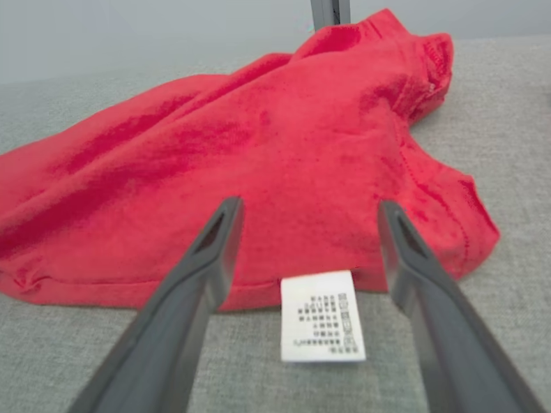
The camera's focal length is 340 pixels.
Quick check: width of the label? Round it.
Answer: 3 centimetres
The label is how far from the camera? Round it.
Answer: 11 centimetres
